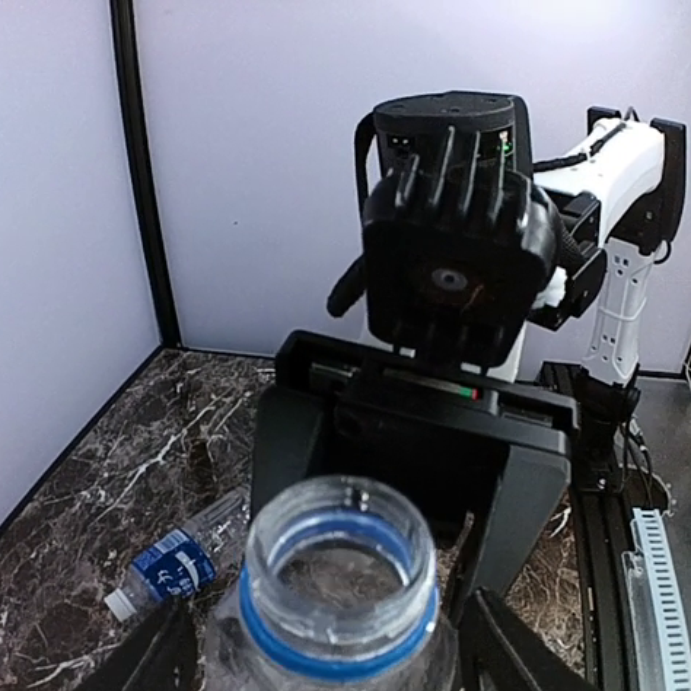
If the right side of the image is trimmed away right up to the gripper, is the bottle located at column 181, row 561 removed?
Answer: no
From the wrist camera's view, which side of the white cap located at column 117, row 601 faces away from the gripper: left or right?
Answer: left
